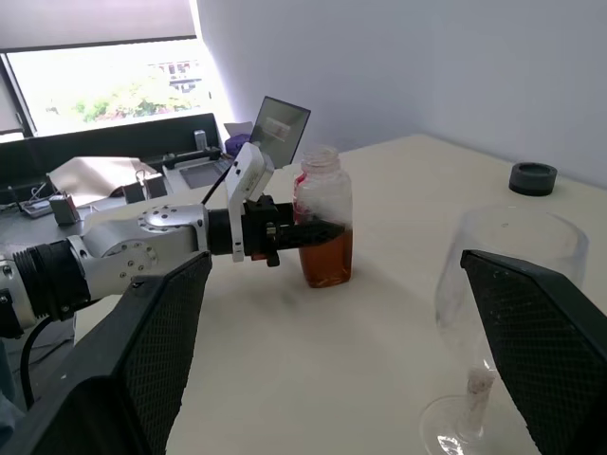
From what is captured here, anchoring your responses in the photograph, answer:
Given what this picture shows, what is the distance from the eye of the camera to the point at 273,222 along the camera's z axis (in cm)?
37.0

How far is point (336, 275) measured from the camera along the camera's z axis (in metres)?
0.409

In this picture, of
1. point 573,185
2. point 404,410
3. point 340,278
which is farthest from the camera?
point 573,185

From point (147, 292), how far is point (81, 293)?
28.2 centimetres

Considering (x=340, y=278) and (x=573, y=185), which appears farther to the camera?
(x=573, y=185)

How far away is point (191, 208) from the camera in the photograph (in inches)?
14.49

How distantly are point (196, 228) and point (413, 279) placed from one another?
24.4 centimetres

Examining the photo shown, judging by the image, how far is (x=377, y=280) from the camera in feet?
1.382

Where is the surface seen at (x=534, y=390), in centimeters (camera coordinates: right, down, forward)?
(4.7, 3.2, 7.3)

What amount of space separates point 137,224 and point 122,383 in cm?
30.8

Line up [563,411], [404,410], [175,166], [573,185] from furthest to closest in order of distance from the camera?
[175,166] > [573,185] > [404,410] > [563,411]

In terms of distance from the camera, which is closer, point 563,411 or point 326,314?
point 563,411

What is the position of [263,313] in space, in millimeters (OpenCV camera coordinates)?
(-34, 88, 379)

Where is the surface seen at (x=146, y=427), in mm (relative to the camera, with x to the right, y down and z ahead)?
(-26, 34, 63)

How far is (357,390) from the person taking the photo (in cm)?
30.1

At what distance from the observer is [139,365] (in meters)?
0.062

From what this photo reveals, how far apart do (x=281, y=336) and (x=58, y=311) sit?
0.191m

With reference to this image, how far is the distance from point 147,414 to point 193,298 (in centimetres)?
3.0

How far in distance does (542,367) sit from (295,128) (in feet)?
3.160

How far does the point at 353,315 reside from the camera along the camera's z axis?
1.230ft

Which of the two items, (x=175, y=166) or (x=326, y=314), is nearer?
(x=326, y=314)

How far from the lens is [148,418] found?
63 millimetres

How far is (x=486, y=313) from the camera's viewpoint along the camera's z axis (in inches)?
3.63
